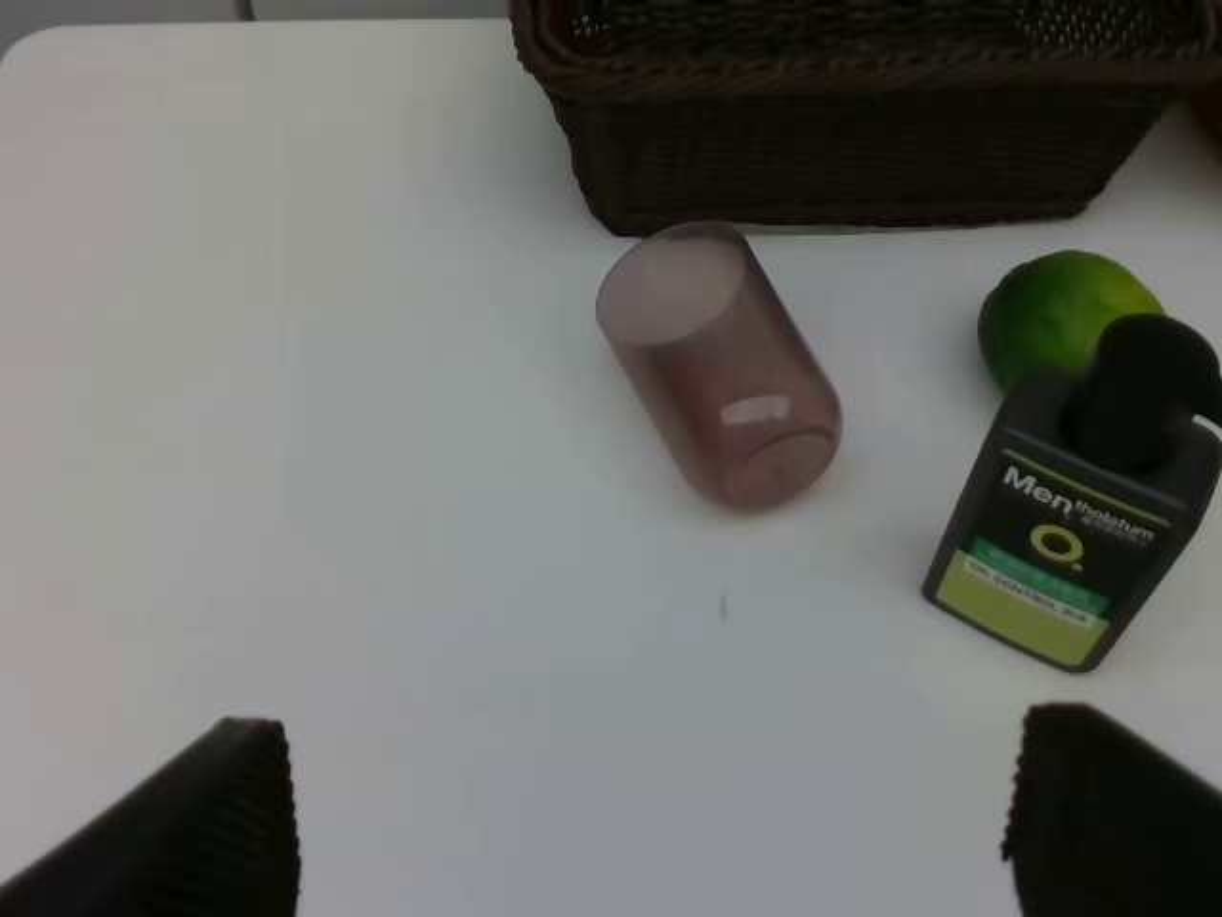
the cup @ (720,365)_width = 6 cm
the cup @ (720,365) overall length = 11 cm
